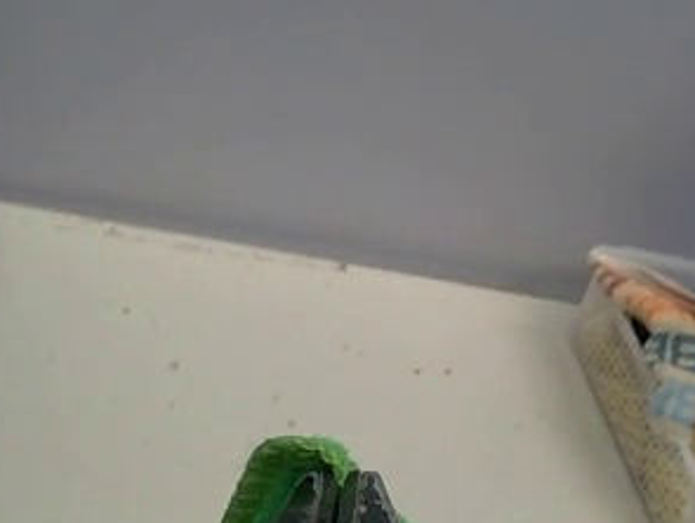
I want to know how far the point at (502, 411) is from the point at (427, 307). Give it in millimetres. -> 136 mm.
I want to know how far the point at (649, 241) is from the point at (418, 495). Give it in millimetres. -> 455 mm.
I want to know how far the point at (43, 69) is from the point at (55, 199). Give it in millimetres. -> 133 mm.
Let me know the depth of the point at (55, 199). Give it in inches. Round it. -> 33 in.
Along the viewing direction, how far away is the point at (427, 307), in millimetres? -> 956 mm.
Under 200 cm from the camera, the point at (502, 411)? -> Yes.
